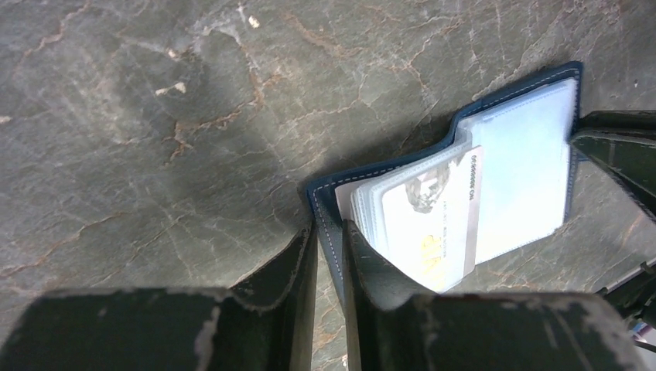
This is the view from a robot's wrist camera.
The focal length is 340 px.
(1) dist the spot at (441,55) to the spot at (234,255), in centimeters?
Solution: 12.1 centimeters
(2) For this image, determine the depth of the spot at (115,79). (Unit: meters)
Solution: 0.099 meters
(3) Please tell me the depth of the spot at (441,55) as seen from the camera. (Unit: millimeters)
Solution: 140 millimeters
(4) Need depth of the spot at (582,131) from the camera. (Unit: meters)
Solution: 0.176 meters
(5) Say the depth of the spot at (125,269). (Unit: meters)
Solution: 0.125 meters
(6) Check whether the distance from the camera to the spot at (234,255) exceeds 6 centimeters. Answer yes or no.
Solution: yes
